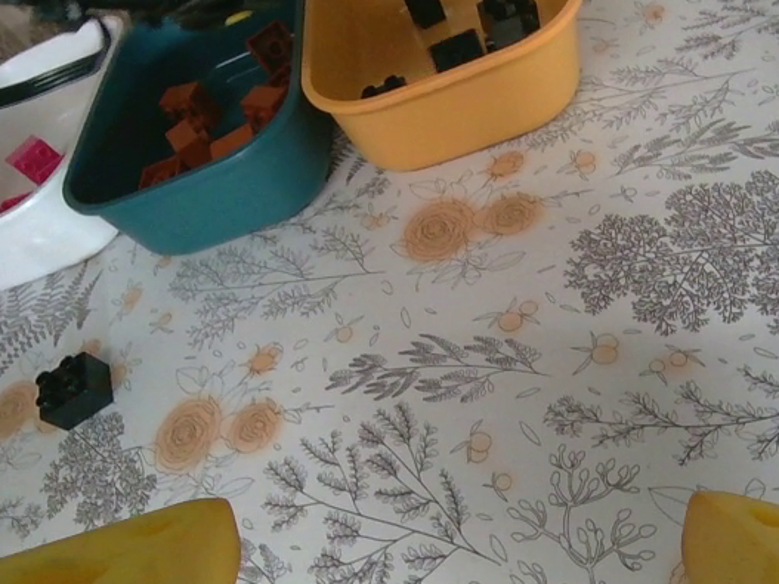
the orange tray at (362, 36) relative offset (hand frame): 2.7in left, 2.9in up and 16.8in forward
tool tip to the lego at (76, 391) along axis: 7.9in
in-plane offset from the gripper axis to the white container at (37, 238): 10.9in left and 1.9in down
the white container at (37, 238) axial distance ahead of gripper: 11.7in
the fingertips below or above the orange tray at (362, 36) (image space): below
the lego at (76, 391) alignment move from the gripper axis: 8.3in left and 4.2in down
